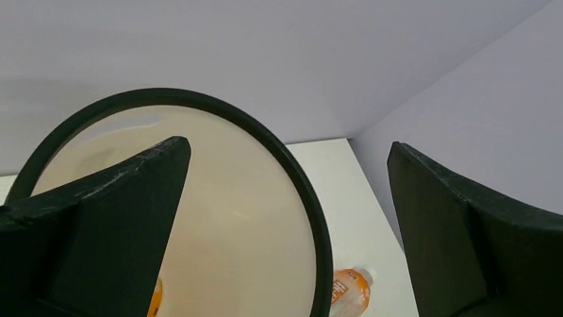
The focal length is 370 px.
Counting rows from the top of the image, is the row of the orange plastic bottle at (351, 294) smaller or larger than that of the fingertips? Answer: larger
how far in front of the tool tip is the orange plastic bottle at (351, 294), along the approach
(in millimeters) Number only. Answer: 38
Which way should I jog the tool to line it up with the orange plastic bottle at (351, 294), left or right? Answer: right
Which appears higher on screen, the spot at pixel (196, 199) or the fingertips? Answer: the fingertips
